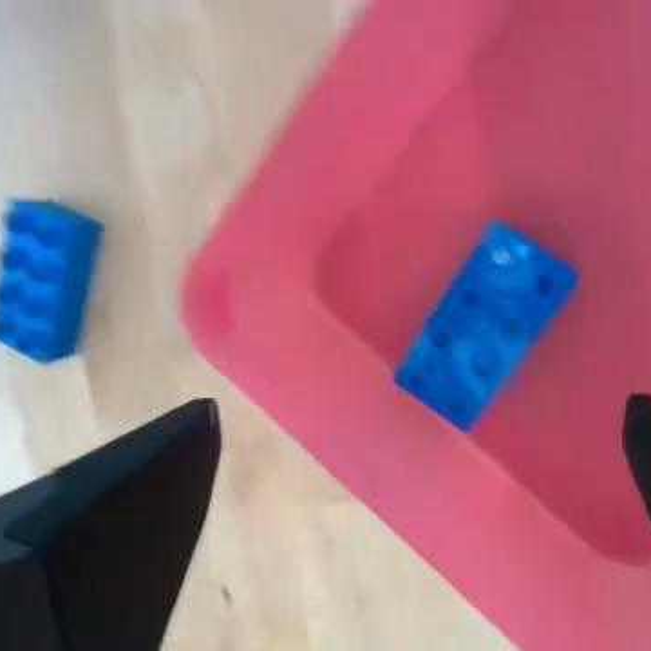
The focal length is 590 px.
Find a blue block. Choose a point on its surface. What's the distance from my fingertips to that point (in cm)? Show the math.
Where the fingertips would meet: pixel (424, 433), depth ~ 11.0 cm
Blue block: pixel (507, 292), depth ~ 18.5 cm
Ahead = object depth - fingertip depth = 18.5 - 11.0 = 7.5 cm
Right of the fingertips ~ 3.3 cm
Down from the fingertips ~ -3.1 cm
Straight-line distance = sqrt(ahead**2 + right**2 + down**2) = sqrt(7.5**2 + 3.3**2 + (-3.1)**2) = 8.8 cm
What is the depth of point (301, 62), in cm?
21.3
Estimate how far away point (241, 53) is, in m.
0.220
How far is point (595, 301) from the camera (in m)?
0.195
